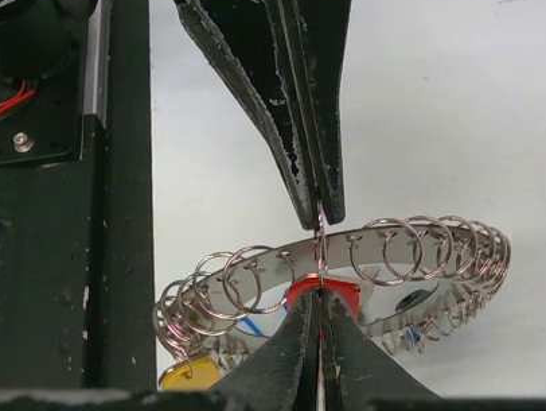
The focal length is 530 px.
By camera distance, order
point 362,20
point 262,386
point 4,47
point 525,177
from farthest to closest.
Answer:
point 362,20
point 4,47
point 525,177
point 262,386

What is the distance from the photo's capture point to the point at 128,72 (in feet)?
1.48

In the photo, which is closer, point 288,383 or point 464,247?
point 288,383

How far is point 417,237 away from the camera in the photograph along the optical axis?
0.17 m

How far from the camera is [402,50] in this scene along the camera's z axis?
43.0 centimetres

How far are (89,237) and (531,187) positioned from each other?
0.30 metres

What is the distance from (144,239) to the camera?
1.204ft

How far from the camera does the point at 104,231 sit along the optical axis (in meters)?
0.38

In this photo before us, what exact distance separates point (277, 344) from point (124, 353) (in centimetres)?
25.0

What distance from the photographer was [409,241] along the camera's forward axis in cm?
16.7

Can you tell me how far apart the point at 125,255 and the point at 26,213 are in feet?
0.25

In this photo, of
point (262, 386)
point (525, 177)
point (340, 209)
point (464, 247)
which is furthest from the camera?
point (525, 177)

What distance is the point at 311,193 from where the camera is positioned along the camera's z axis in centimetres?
14.4

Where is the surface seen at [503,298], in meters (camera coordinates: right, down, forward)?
(0.144, 0.058, 0.314)

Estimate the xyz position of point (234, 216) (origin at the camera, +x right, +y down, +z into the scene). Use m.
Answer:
(-0.025, 0.008, 0.363)

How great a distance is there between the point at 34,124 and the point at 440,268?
1.110 ft

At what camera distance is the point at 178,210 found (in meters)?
0.37

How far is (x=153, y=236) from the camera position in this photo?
361 millimetres

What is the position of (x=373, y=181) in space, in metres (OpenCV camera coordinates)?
(0.071, -0.017, 0.367)

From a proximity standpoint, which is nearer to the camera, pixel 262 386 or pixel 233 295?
pixel 262 386

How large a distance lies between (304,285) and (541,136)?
0.29 meters

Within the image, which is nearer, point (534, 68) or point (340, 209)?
point (340, 209)
